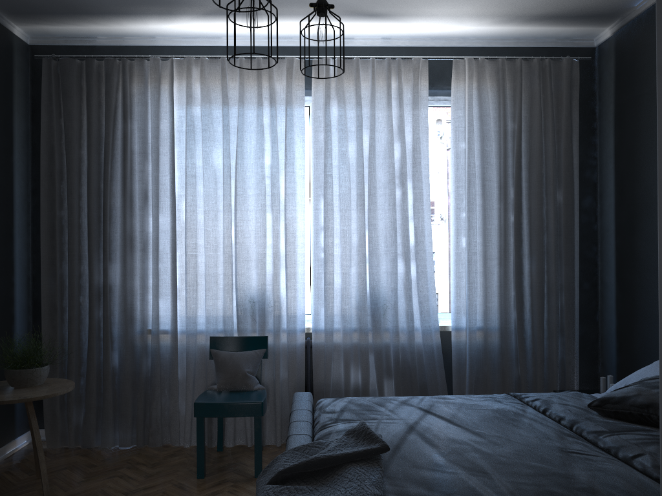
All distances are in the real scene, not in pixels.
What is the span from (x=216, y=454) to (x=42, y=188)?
87.6 inches

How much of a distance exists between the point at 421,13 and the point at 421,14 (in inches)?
0.8

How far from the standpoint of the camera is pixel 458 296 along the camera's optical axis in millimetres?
4136

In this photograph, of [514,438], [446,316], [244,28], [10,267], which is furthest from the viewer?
[446,316]

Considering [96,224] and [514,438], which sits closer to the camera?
[514,438]

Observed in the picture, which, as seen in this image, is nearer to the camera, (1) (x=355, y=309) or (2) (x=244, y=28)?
(2) (x=244, y=28)

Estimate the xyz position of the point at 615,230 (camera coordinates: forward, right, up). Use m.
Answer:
(4.16, 2.07, 0.20)

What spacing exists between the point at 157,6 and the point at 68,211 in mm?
1534

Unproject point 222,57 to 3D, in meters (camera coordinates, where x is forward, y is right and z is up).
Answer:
(4.09, -0.77, 1.43)

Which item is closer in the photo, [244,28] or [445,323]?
[244,28]

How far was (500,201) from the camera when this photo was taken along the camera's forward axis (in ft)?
13.6

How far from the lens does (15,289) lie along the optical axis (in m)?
4.05

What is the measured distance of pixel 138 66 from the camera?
4.08 metres

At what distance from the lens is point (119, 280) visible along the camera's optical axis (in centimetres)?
407

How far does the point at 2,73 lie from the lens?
12.8 feet

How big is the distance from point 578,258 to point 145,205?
3160 mm

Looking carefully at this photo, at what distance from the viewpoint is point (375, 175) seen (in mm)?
4099

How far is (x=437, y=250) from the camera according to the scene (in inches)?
180

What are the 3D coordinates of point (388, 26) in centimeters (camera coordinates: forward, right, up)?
(412, 41, 166)

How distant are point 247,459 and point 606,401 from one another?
2.30 metres

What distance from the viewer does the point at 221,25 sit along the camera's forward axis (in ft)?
13.4

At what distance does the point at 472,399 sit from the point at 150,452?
7.56 feet

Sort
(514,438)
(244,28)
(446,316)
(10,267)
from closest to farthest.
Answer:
1. (514,438)
2. (244,28)
3. (10,267)
4. (446,316)
